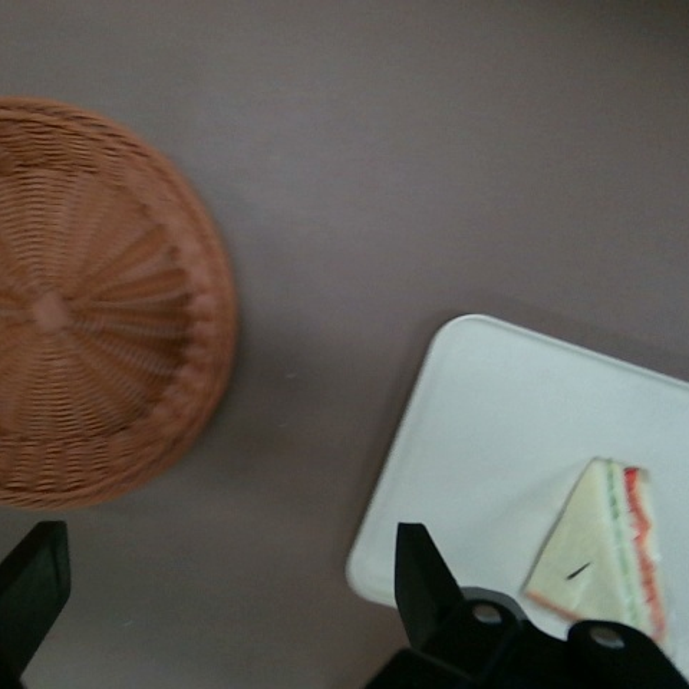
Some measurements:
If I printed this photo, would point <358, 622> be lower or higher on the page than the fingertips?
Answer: lower
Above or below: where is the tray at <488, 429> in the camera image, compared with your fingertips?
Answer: above
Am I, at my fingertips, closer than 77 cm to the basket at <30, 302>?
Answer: yes
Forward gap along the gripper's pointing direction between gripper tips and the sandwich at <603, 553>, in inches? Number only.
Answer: 9.5
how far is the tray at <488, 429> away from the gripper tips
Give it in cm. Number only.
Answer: 35.7
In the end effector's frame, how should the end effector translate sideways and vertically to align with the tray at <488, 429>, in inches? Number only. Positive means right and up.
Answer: (7.5, -2.5)
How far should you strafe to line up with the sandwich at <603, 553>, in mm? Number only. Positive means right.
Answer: 265
